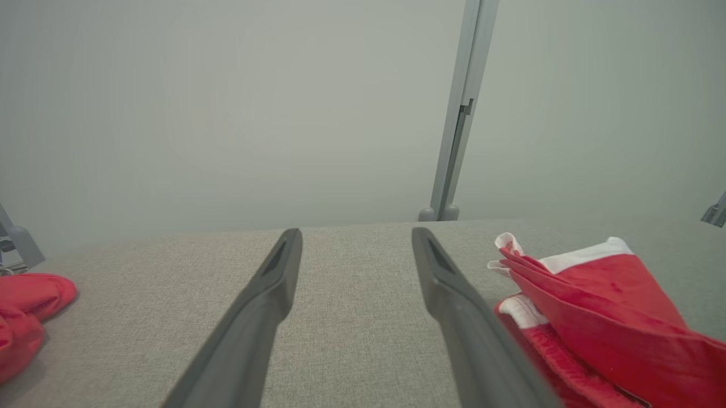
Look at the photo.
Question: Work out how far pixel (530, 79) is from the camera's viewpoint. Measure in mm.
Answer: 607

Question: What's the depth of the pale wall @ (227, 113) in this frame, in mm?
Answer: 540

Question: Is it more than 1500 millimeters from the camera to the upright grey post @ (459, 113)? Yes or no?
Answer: no

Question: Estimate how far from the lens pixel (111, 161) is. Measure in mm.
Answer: 544

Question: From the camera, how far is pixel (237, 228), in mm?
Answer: 660

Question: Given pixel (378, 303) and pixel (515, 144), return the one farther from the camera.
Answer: pixel (515, 144)

